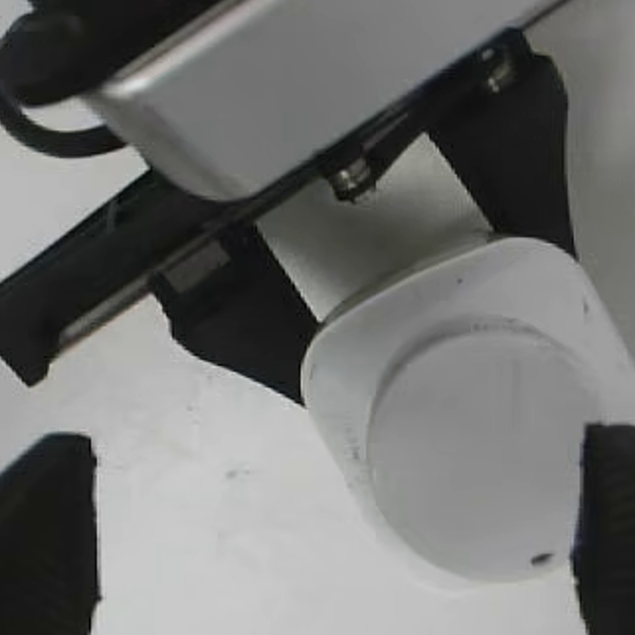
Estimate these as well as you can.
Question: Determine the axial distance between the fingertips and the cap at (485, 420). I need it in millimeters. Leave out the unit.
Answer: 21

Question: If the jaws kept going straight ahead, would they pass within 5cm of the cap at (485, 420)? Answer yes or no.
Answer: Yes.

